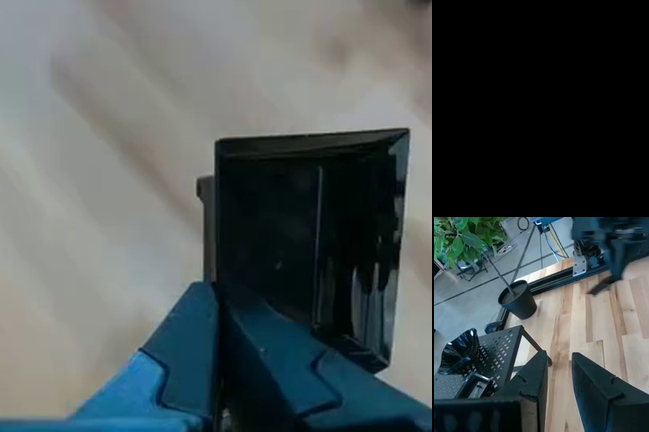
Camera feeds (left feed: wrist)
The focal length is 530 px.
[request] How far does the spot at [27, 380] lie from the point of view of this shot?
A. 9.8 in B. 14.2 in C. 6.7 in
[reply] A
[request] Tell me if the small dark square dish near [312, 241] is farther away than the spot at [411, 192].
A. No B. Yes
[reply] A
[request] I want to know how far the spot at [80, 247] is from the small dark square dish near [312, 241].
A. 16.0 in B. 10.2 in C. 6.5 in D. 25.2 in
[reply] C
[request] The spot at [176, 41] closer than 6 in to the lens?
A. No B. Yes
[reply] A
